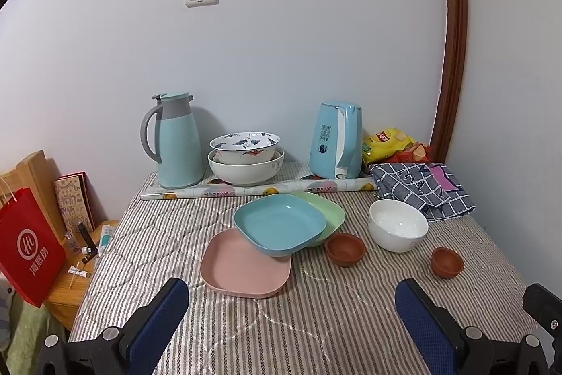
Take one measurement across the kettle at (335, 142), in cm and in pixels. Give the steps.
Real span ≈ 20.2 cm
Opposite edges: (335, 180), (336, 101)
Apparent span = √((336 − 335)² + (180 − 101)²) = 79 px
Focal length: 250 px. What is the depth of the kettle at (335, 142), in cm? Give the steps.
Distance = focal length × real span ÷ apparent span = 250 × 20.2 ÷ 79 = 63.9 cm
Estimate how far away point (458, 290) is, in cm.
36.2
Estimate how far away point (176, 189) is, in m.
0.584
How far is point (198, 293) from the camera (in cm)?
34.9
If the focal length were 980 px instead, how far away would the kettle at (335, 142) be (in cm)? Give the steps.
Distance = focal length × real span ÷ apparent span = 980 × 20.2 ÷ 79 = 250.6 cm
